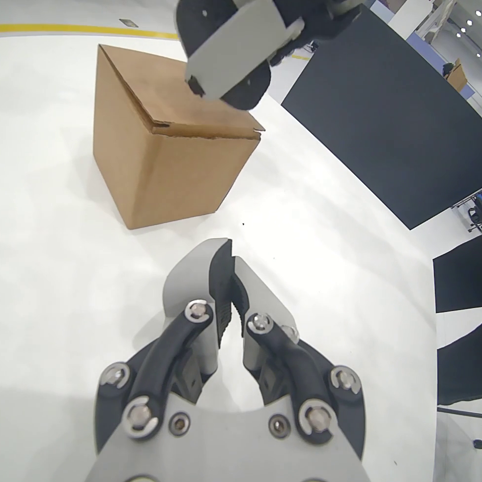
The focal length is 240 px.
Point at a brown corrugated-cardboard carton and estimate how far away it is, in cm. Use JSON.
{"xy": [170, 152], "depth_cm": 12.5}
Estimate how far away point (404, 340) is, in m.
0.26
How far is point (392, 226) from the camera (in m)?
0.40
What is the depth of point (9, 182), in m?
0.15
